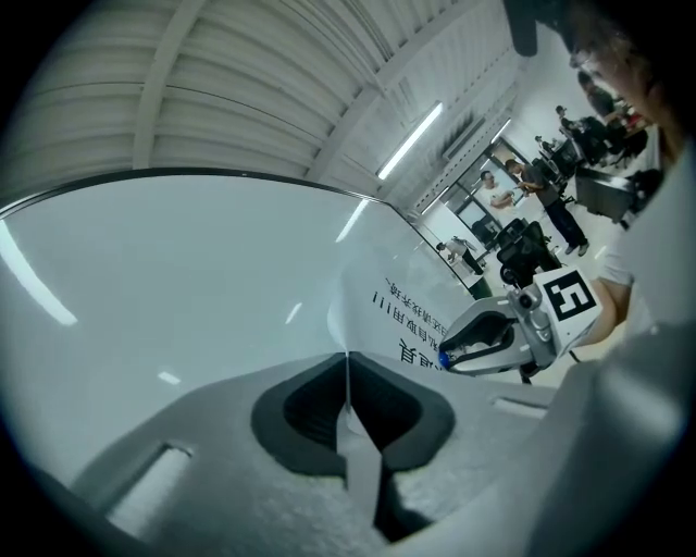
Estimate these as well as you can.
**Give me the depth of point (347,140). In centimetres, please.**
133.1 cm

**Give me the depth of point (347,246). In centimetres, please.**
21.6 cm

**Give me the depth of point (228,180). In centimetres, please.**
16.2 cm

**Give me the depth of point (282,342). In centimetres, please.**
11.0 cm

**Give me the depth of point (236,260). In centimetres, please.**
11.2 cm

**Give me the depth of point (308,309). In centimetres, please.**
13.1 cm

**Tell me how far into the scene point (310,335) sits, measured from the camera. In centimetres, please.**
12.0 cm

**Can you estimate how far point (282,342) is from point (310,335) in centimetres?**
2.2 cm

